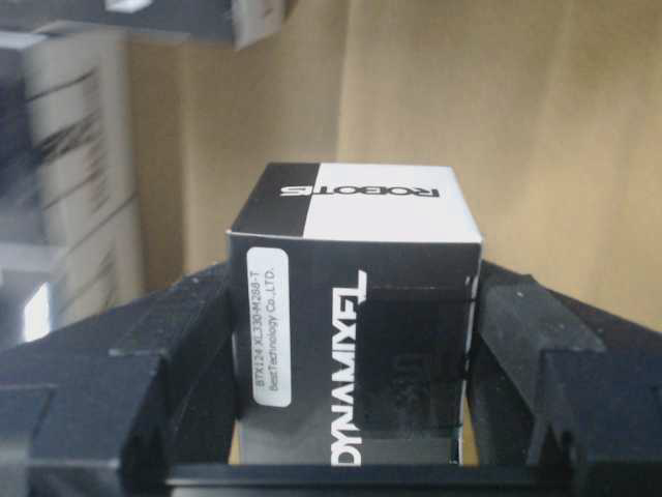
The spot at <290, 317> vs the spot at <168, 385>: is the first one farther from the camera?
yes
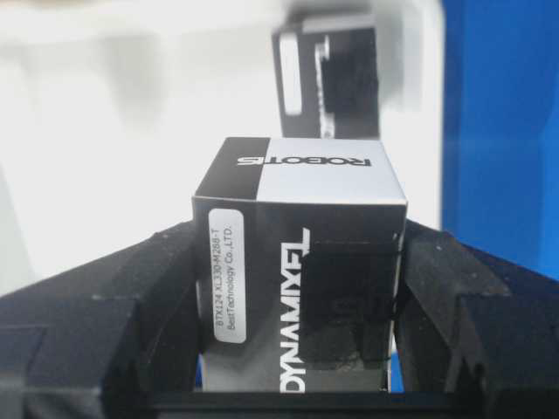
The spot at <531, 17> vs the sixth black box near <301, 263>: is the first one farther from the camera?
yes
